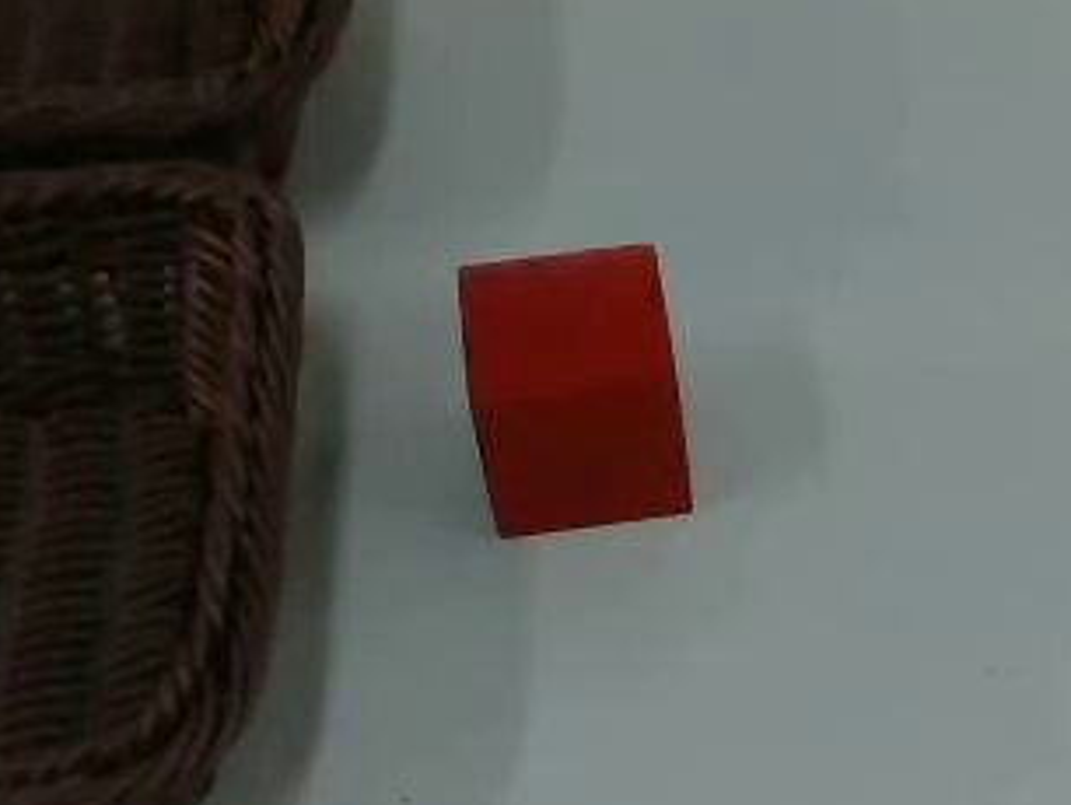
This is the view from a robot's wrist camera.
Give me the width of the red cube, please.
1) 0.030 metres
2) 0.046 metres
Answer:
2
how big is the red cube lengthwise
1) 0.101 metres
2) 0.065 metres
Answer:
2
